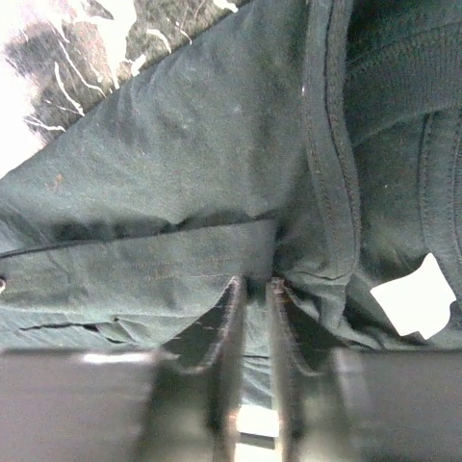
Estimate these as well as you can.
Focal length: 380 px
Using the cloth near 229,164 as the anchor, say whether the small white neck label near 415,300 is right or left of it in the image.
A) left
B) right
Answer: B)
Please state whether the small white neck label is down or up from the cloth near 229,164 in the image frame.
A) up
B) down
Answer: B)
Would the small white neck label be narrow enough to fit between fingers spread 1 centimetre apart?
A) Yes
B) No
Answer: B)
